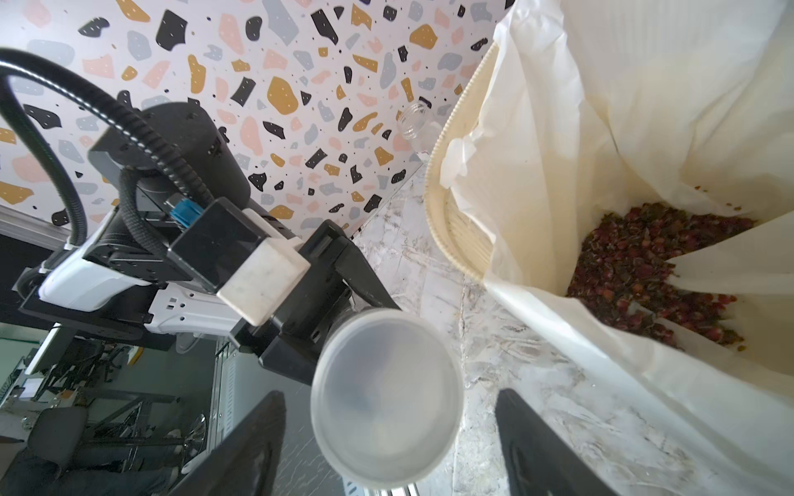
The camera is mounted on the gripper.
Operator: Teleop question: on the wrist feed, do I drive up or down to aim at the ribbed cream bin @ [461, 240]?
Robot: Move the hand up.
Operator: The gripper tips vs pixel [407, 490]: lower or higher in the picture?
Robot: In the picture, the gripper tips appear higher than pixel [407, 490].
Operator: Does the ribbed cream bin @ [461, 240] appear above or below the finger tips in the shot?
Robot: In the shot, the ribbed cream bin @ [461, 240] is above the finger tips.
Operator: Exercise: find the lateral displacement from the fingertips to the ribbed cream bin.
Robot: My estimate is 1.5 inches right.
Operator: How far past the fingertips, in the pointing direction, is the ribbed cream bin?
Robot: 3.2 inches or so.
